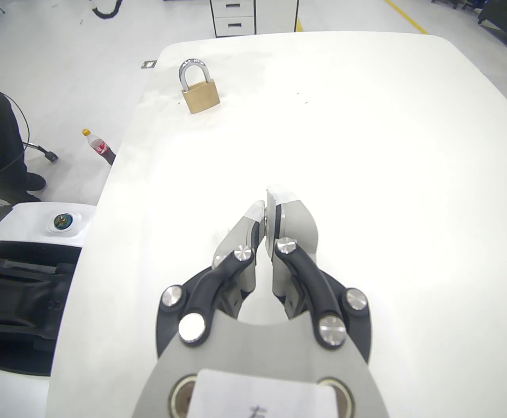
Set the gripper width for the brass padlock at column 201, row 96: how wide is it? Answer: Around 1.6 inches.
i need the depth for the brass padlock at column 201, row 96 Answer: Around 10.0 inches.
